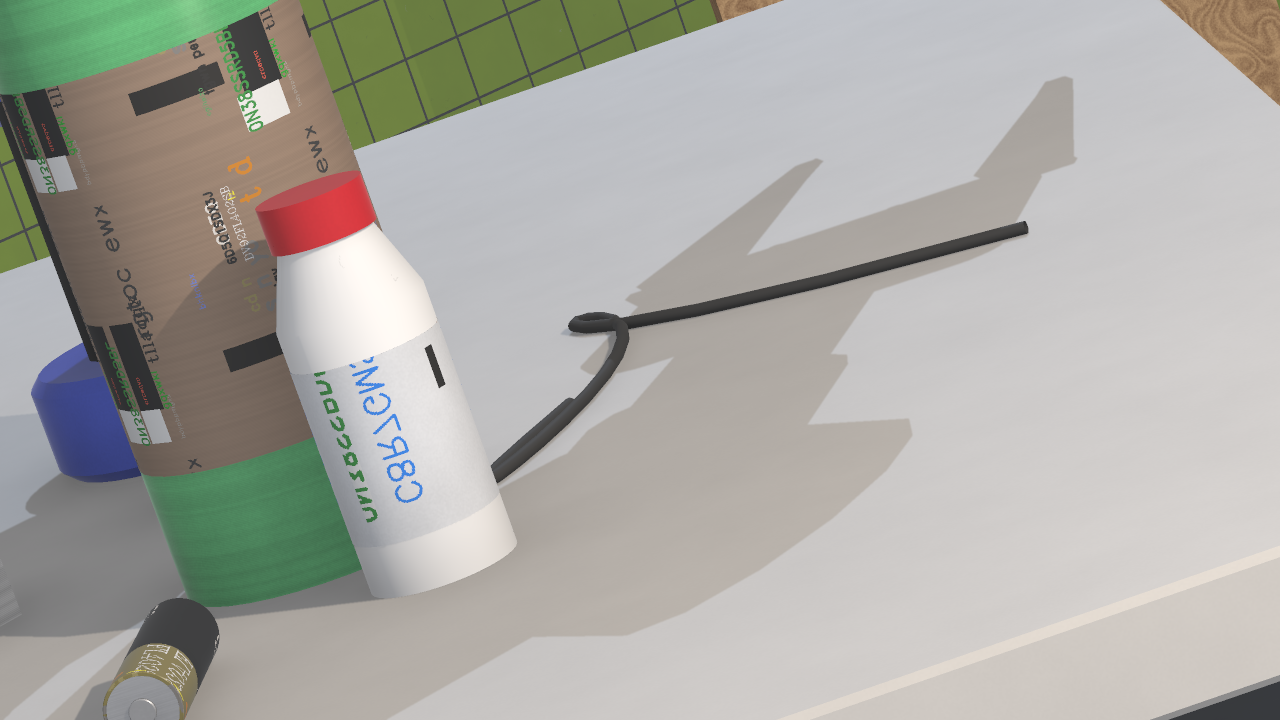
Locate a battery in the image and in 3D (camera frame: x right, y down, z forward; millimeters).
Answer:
(164, 663), at (-123, 78, 1360)

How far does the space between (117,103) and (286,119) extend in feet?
0.157

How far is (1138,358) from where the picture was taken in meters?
1.400

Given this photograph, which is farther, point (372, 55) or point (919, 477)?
point (372, 55)

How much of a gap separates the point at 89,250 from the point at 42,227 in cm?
26.1

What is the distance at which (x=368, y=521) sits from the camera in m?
1.419

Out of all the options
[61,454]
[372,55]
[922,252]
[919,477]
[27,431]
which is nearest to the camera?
[919,477]

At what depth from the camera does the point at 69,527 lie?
1.663m

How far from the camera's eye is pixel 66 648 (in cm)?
150.0

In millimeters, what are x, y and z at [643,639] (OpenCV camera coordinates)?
(1, 69, 1295)

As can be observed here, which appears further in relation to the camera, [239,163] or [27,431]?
[27,431]

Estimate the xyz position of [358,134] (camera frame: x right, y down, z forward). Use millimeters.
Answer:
(-239, -191, 4473)

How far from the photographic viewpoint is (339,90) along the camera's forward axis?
4.463 meters

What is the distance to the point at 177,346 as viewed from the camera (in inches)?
57.39

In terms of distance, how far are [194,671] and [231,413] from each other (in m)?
0.108

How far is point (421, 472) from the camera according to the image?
1.413 m

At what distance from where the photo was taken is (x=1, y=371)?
6.516ft

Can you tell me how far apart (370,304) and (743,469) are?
11.2cm
